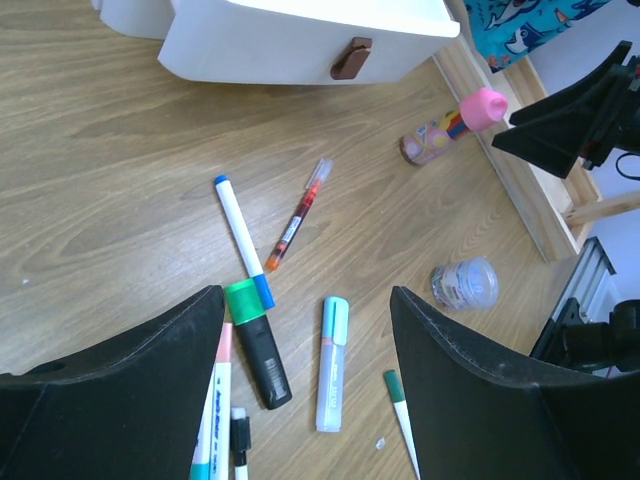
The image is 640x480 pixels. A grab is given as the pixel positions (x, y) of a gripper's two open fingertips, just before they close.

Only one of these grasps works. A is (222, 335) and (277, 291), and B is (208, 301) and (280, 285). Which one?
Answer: B

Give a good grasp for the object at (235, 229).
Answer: [[212, 294], [274, 281]]

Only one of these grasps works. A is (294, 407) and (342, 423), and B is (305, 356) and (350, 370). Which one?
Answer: B

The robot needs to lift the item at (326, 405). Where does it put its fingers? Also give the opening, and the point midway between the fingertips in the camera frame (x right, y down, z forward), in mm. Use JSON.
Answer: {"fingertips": [[310, 358], [347, 363]], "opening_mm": 42, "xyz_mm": [6, 107, 360]}

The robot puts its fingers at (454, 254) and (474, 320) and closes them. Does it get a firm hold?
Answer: Yes

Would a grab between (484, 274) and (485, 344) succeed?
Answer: No

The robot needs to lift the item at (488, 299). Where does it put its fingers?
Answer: [[464, 320], [465, 250]]

